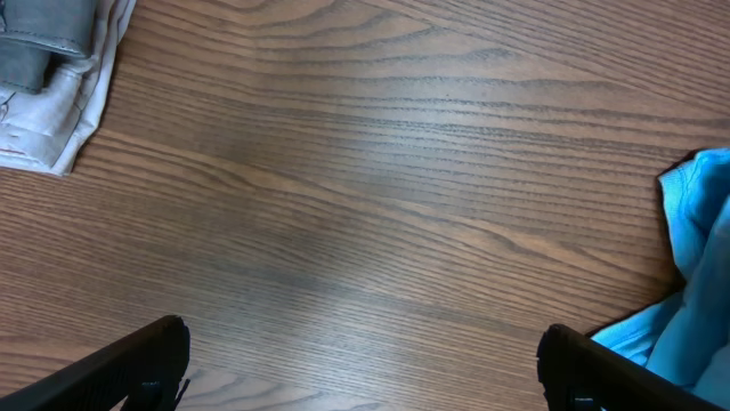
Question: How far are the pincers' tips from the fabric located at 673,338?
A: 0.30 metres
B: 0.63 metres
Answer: A

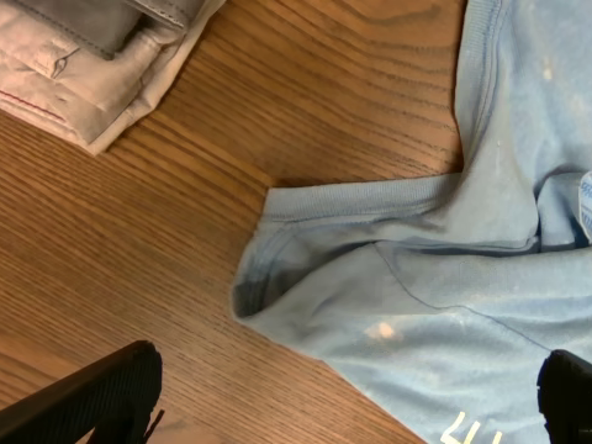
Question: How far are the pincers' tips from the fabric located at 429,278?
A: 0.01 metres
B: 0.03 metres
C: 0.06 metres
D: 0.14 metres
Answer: D

